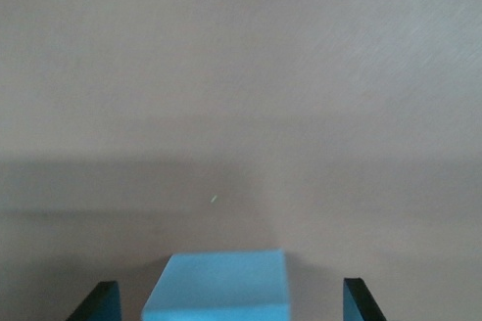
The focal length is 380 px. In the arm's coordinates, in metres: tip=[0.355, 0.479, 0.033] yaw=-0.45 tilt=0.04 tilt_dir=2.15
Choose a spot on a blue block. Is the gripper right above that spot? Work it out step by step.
Blue block: pixel (218, 312)
Going straight down, the gripper lands at: (232, 286)
Offset right in the image ≈ -0.002 m
Offset up in the image ≈ 0.002 m
Image right, in the arm's axes = (cos(yaw), sin(yaw)) = (cos(-0.45), sin(-0.45)) = (0.900, -0.435)
Image up, in the arm's axes = (-sin(yaw), cos(yaw)) = (0.435, 0.900)
Move = offset right × image right + offset up × image up = -0.002 × (0.900, -0.435) + 0.002 × (0.435, 0.900) = (-0.001, 0.003) m
Goal = tip + move = (0.355, 0.479) + (-0.001, 0.003) = (0.354, 0.482) m
Distance to move = √((-0.001)² + 0.003²) = 0.003 m
Lined up (within 0.02 m)? 0.003 < 0.02, so yes
